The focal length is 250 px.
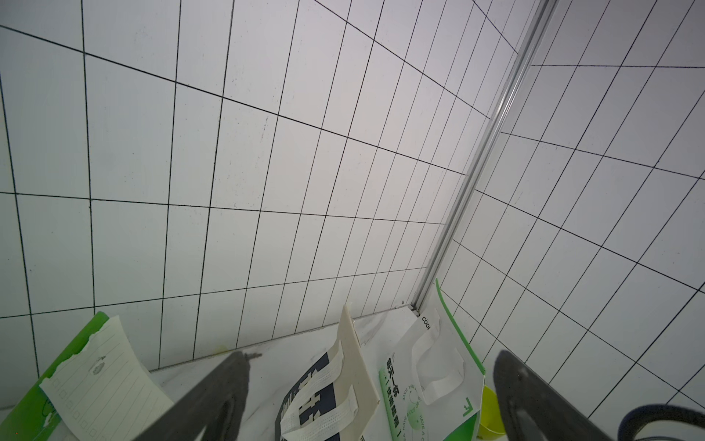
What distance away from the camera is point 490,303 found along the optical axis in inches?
28.35

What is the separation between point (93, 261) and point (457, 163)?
30.48 inches

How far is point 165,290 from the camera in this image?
0.41 meters

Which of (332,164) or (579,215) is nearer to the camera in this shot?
(332,164)

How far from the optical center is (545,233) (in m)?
0.62

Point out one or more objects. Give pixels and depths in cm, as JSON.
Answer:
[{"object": "navy bag", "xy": [296, 394], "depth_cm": 34.7}]

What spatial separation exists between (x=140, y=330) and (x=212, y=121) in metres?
0.35

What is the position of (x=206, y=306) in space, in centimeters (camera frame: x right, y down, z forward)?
(-29.5, 14.8, 46.1)

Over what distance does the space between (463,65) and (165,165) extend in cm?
61.5

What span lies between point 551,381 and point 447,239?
0.42m

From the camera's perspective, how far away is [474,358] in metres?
0.35

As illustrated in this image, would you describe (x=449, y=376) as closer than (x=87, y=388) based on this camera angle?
No

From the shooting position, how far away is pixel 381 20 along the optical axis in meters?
0.42

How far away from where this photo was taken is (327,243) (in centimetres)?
56.6

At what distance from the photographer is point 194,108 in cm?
33.3

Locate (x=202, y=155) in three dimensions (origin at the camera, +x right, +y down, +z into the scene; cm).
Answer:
(-23.7, -9.0, 36.1)

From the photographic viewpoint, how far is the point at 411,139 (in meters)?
0.58

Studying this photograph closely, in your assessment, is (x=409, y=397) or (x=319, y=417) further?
(x=409, y=397)
